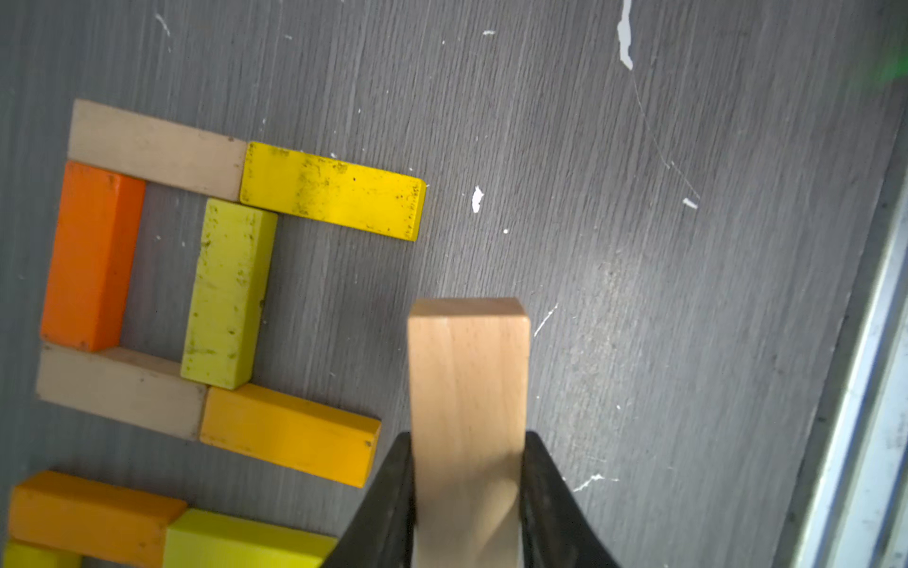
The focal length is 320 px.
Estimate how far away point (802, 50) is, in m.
0.166
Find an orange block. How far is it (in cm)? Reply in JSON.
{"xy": [91, 255], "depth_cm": 16.3}
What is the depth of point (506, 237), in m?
0.173
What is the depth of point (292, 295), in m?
0.176
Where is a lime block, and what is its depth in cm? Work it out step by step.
Pixel: (229, 296)
Edges: (213, 386), (243, 206)
Apparent size = √((243 − 213)² + (386 − 206)²) = 182 px
True size ≈ 8.8 cm
Distance = focal length × true size ÷ apparent size = 320 × 8.8 ÷ 182 = 15.5 cm
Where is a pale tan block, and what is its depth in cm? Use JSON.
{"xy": [466, 364], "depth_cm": 7.4}
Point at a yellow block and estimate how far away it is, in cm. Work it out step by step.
Pixel: (331, 191)
Edges: (243, 171), (421, 211)
Apparent size = √((421 − 243)² + (211 − 171)²) = 182 px
True size ≈ 9.2 cm
Distance = focal length × true size ÷ apparent size = 320 × 9.2 ÷ 182 = 16.2 cm
